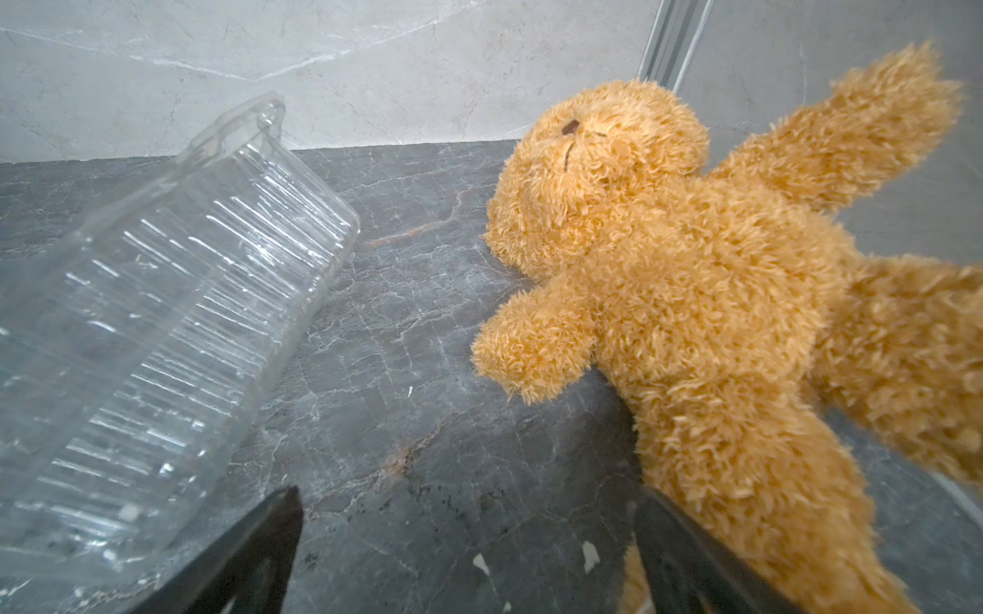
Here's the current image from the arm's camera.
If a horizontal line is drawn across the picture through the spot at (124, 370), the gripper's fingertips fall below it.
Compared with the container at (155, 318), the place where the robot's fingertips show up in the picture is lower.
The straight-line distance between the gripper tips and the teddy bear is 123 mm.
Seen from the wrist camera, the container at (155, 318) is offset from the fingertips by 209 mm to the left.
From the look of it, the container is 224 mm from the camera.
